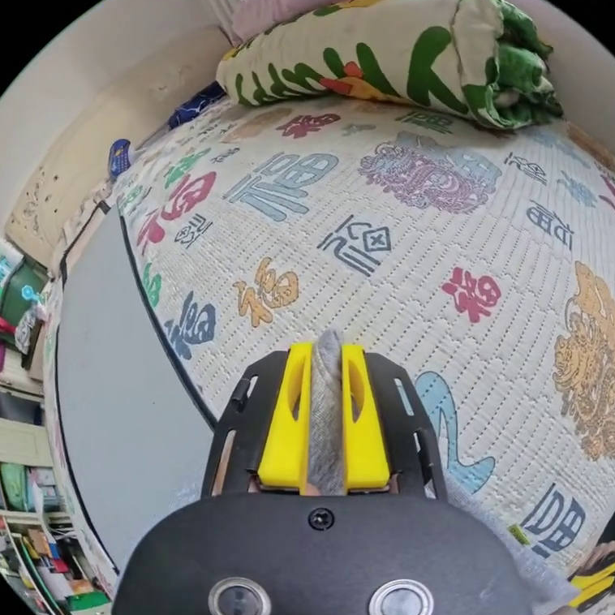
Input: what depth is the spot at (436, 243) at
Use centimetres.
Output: 25.2 centimetres
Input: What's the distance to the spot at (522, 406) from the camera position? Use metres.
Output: 0.146 metres
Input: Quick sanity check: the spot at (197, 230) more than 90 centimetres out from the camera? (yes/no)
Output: No
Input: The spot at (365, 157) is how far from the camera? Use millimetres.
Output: 369 millimetres
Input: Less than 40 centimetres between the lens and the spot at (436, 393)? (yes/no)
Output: Yes
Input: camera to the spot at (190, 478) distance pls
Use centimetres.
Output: 21.1 centimetres
